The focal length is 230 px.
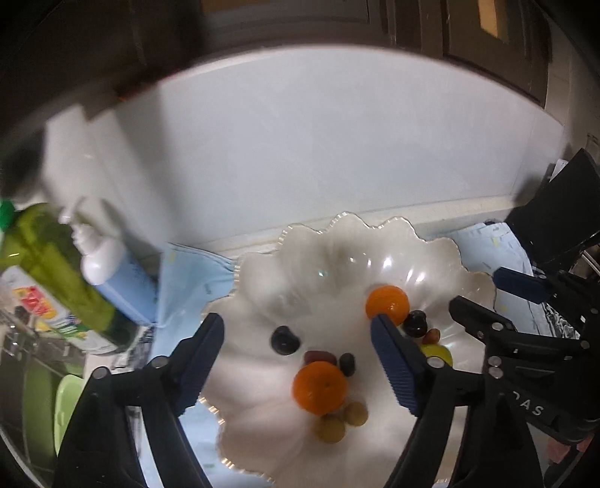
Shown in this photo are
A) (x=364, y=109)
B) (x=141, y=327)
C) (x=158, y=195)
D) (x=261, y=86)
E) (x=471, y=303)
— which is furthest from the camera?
(x=141, y=327)

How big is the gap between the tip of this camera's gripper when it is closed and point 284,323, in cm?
11.4

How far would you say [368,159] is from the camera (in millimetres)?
218

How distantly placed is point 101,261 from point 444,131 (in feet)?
1.303

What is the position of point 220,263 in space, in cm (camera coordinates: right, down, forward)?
(-9.1, 1.0, 26.1)

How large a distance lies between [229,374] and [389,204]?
259 millimetres

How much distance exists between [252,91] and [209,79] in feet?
0.126

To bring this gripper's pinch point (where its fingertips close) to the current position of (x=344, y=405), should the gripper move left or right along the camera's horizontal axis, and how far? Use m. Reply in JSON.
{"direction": "right", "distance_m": 0.042}

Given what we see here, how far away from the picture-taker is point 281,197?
0.785 ft

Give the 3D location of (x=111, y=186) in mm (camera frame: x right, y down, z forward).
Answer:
(-199, -73, 179)

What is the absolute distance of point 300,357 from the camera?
214 mm

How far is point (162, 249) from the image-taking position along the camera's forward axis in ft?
0.847

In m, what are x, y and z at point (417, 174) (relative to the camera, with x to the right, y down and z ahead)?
(0.145, -0.097, 0.239)

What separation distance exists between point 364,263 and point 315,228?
0.071m

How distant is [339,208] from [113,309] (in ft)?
1.008

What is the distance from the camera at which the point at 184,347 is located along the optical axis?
0.082 metres

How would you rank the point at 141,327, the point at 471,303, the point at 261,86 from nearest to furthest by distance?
the point at 471,303 < the point at 261,86 < the point at 141,327

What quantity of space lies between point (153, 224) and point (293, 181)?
0.167 meters

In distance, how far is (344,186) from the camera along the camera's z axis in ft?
0.788

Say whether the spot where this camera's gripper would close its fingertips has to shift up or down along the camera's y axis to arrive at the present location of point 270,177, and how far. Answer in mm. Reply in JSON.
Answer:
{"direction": "up", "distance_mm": 112}

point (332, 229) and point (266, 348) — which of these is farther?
point (332, 229)

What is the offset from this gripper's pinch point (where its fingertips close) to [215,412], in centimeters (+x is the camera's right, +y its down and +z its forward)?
(-6.2, 8.4, 0.7)

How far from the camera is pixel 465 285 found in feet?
0.639

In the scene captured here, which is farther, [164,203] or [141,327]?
[141,327]

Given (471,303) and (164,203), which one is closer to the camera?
(471,303)

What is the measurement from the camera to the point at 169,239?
0.823ft

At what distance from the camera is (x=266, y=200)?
23.8cm
